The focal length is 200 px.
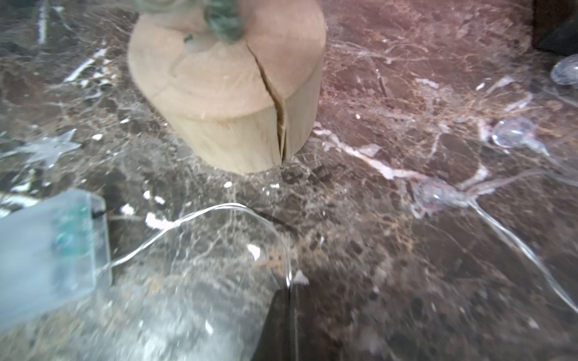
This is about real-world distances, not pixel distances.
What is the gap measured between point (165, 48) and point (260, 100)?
53 mm

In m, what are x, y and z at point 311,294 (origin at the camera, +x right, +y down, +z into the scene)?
(0.013, 0.052, 0.103)

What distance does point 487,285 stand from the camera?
102mm

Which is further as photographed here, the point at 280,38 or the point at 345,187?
the point at 345,187

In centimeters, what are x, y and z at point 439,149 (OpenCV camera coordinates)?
(9.7, -2.1, 12.7)

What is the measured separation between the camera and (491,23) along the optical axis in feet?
0.531

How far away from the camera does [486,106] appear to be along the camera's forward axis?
0.137 metres

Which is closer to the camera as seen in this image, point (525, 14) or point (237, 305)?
point (237, 305)

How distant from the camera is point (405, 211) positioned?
11.5cm

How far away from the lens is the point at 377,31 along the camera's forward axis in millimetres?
163

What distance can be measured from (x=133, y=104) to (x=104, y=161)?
43 mm

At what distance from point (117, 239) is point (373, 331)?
14.5 centimetres

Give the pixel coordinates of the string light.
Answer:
(218, 207)

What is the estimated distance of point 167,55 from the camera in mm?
92

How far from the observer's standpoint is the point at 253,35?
0.094 metres

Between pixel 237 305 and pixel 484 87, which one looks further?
pixel 484 87

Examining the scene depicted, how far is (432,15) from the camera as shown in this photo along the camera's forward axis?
0.548 ft

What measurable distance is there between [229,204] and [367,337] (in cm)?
9.6
